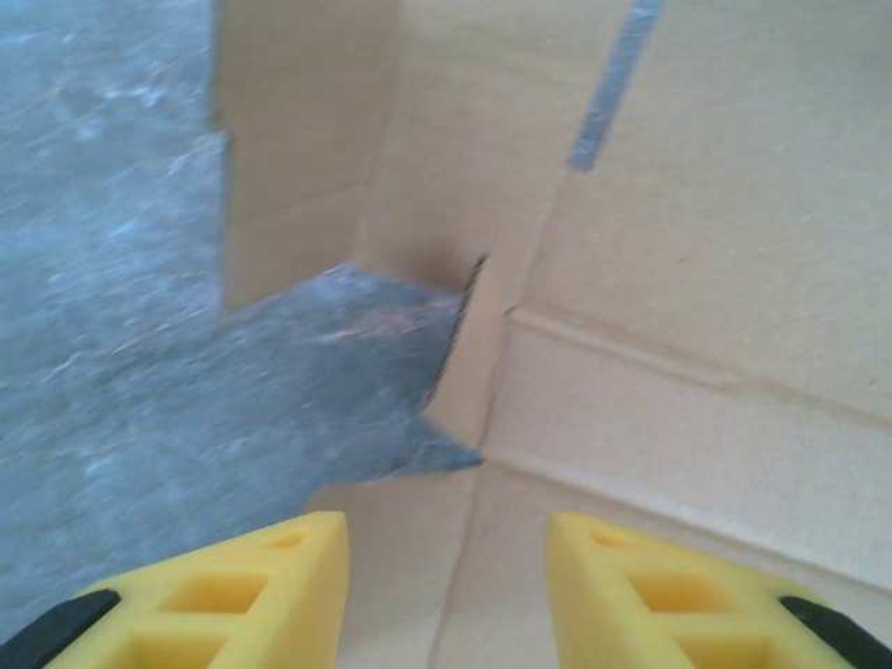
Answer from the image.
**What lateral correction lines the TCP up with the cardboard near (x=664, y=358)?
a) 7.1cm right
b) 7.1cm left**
a

